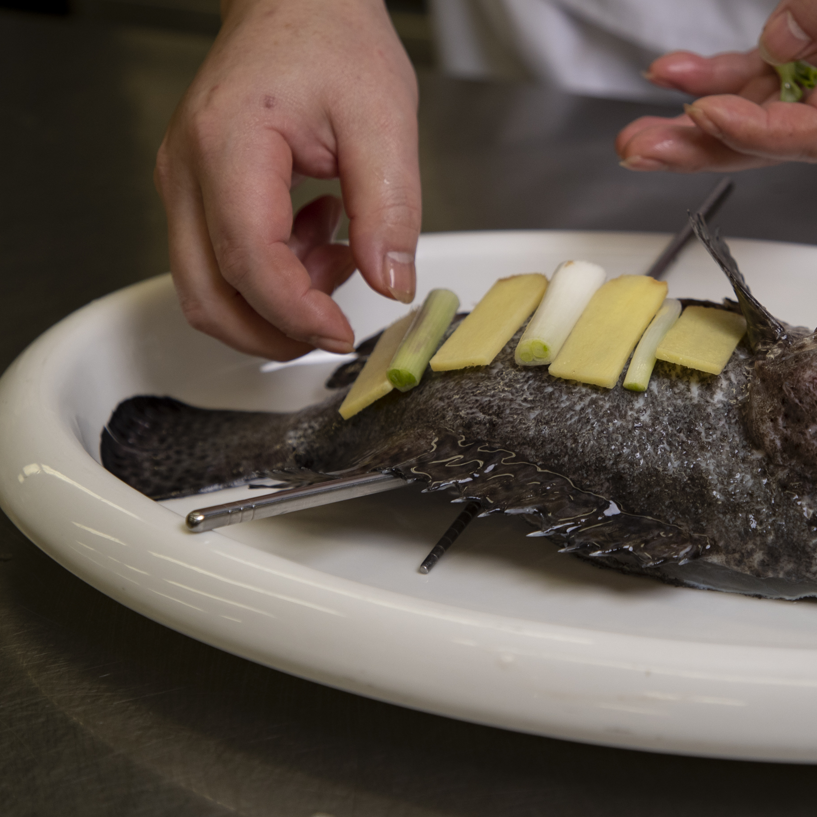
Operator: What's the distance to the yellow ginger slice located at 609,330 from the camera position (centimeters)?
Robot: 51.3 cm.
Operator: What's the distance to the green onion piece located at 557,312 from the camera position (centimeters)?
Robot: 52.8 cm.
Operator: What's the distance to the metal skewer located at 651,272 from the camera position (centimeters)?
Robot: 61.8 cm.
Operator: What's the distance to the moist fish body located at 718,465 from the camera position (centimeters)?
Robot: 49.0 cm.
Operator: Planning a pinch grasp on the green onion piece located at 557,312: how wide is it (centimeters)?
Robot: 1.4 cm.
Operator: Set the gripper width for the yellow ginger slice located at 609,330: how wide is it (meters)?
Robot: 0.020 m.
